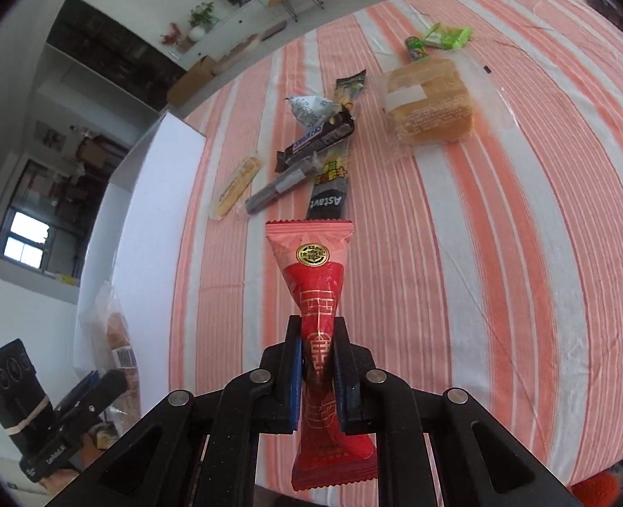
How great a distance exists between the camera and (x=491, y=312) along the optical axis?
0.14m

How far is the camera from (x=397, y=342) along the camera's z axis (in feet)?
0.56

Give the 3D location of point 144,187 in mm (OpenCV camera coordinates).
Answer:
(-242, -97, 323)

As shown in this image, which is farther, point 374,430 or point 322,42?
point 322,42

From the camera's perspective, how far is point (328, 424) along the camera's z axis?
8.4 cm

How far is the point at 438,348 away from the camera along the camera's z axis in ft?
0.51

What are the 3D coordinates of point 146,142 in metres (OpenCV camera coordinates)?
(-0.313, -0.212, 0.402)

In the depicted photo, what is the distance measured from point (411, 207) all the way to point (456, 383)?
135mm

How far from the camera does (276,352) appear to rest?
9.3cm

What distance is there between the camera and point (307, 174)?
243 mm

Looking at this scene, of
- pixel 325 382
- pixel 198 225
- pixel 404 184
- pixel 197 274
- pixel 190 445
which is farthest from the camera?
pixel 198 225

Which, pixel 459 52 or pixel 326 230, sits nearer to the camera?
pixel 326 230

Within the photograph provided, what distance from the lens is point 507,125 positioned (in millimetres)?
164

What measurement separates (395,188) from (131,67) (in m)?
3.66

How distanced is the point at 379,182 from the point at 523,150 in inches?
5.30

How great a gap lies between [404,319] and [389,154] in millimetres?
144

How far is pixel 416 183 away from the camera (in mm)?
200

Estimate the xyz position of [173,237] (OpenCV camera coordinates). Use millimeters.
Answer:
(-208, -25, 361)

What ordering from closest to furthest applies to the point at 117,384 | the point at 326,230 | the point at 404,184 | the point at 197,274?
the point at 326,230, the point at 117,384, the point at 404,184, the point at 197,274

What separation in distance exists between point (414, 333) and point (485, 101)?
219 millimetres

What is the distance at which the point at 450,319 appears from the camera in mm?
157

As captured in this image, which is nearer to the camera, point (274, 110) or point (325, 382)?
point (325, 382)

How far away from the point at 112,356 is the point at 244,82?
0.53 meters
